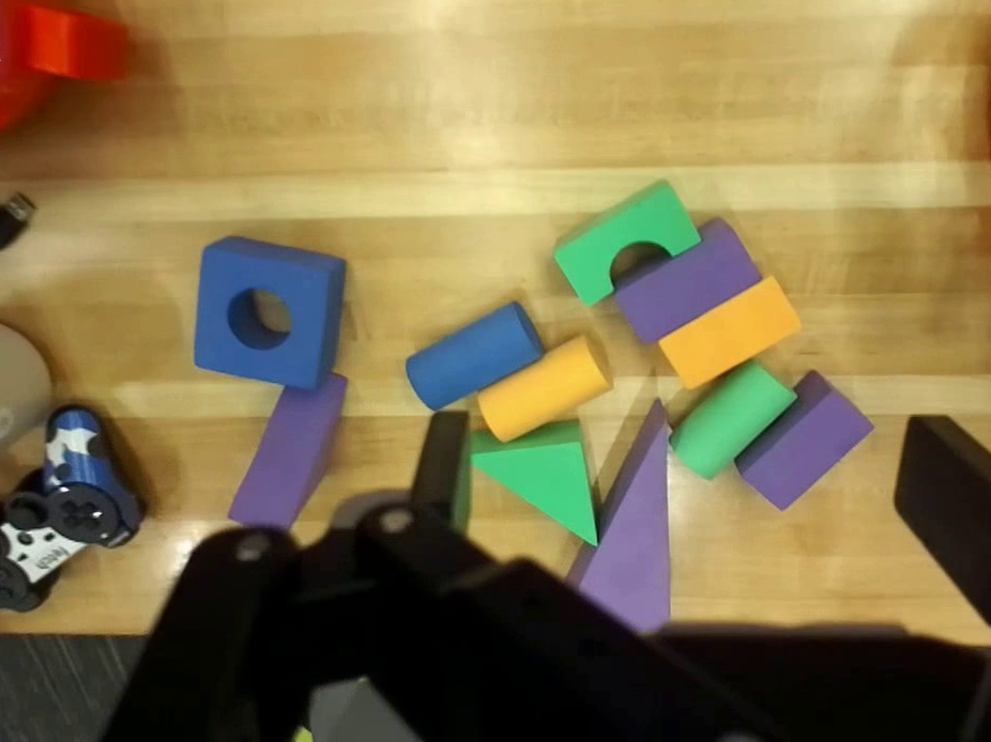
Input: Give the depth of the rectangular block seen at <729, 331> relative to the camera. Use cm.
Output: 44.6 cm
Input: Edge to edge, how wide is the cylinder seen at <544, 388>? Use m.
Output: 0.035 m
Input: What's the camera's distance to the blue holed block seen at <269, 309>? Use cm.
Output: 49.0 cm
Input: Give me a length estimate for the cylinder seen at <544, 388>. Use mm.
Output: 79 mm
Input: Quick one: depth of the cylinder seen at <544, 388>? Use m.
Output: 0.459 m
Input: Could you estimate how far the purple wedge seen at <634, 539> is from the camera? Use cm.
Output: 50.0 cm
